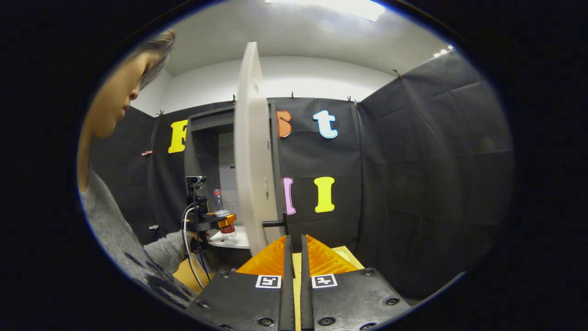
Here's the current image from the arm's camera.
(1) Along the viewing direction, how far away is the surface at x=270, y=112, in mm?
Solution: The camera is 517 mm from the surface at x=270, y=112.
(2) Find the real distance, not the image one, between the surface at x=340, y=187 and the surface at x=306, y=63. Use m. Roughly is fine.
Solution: The distance is about 1.57 m.
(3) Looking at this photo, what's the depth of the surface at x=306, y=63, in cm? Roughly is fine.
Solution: I'd say 128 cm.
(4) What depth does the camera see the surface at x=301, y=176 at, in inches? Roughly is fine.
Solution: Its depth is about 44 in.
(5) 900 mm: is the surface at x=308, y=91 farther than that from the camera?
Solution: yes
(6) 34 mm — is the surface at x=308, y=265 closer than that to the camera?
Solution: no
